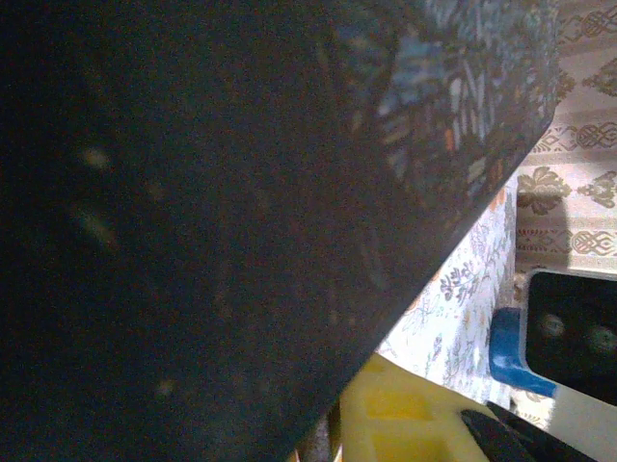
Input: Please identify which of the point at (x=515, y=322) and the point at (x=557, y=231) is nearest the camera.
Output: the point at (x=515, y=322)
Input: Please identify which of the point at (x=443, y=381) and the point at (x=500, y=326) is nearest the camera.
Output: the point at (x=443, y=381)
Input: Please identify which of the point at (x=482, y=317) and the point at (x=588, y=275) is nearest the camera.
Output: the point at (x=588, y=275)
